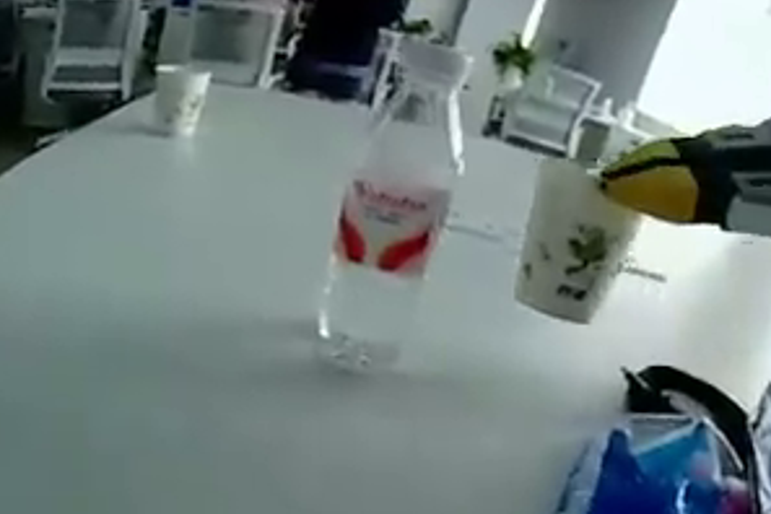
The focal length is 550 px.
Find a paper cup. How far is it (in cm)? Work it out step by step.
Pixel: (580, 234)
Endpoints: (525, 231), (626, 254)
Size in the image = sqrt((626 - 525)^2 + (254 - 231)^2) = 104 px
True size: about 5.7 cm
Depth = focal length * true size / size in the image = 550 * 5.7 / 104 = 30.1 cm
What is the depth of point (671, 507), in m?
0.229
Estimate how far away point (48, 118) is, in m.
2.067
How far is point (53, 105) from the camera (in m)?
1.997
